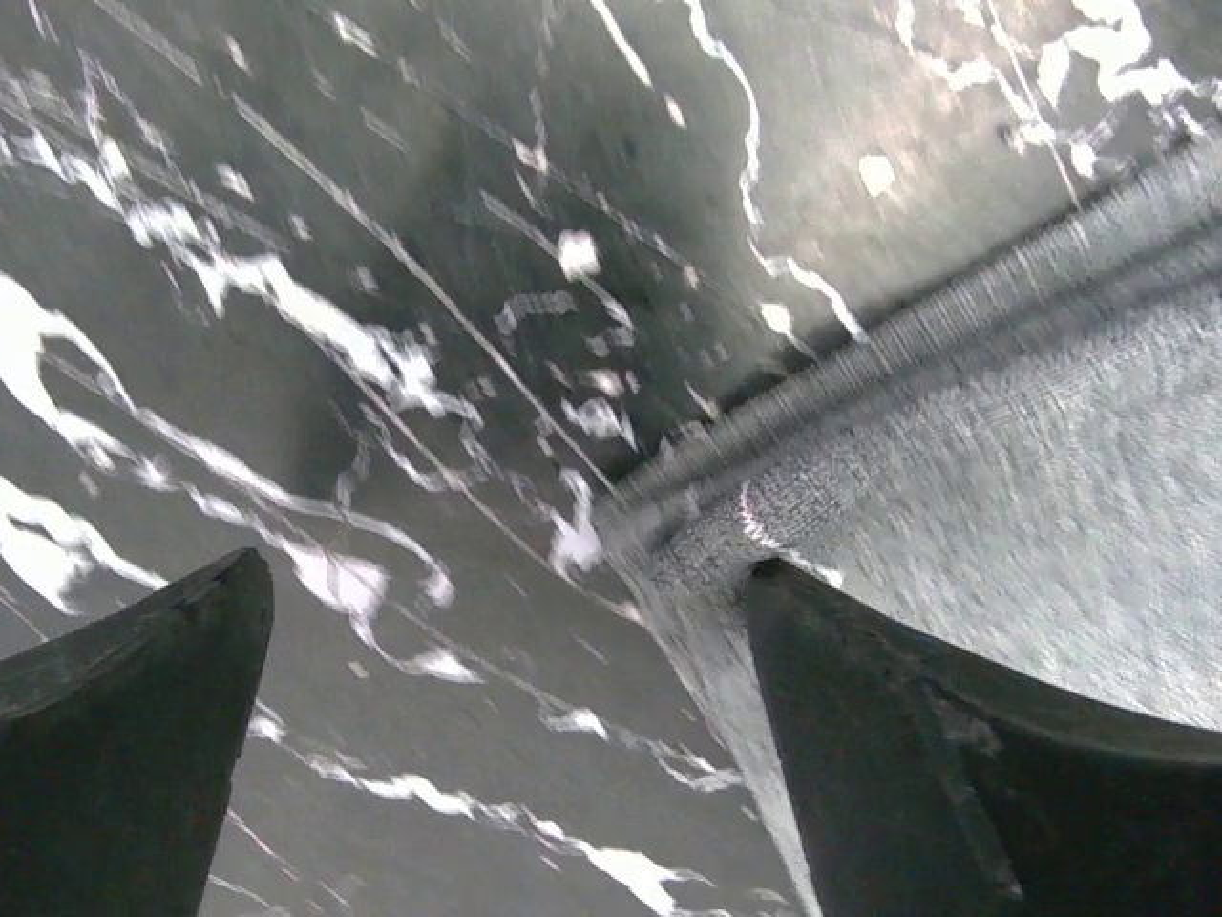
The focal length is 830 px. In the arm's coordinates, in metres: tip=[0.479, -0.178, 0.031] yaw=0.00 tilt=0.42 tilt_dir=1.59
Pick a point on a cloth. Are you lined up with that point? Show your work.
Cloth: at (1049, 467)
Where the gripper would land: (508, 528)
Gap right in the image ≈ 0.100 m
Gap up in the image ≈ 0.015 m
Image right, in the arm's axes = (cos(yaw), sin(yaw)) = (cos(0.00), sin(0.00)) = (1.000, 0.000)
Image up, in the arm's axes = (-sin(yaw), cos(yaw)) = (0.000, 1.000)
Move = gap right * image right + gap up * image up = 0.100 * (1.000, 0.000) + 0.015 * (0.000, 1.000) = (0.100, 0.015) m
Target = tip + move = (0.479, -0.178) + (0.100, 0.015) = (0.579, -0.163) m
Distance to move = sqrt(0.100^2 + 0.015^2) = 0.101 m
Lined up (within 0.02 m)? 0.101 >= 0.02, so no
